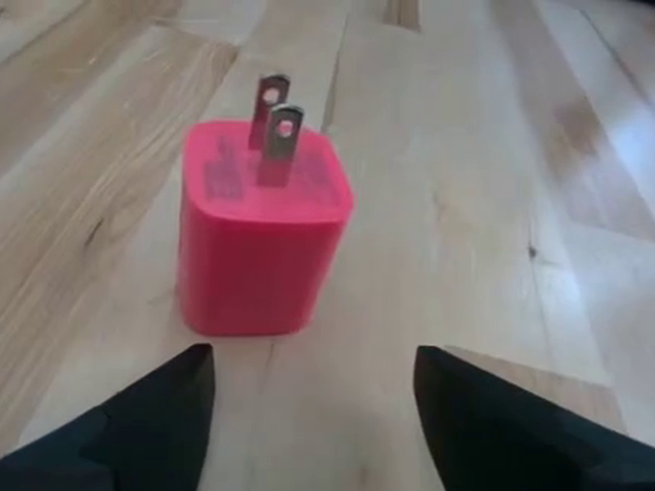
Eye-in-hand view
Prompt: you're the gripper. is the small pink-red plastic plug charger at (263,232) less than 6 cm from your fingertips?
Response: Yes

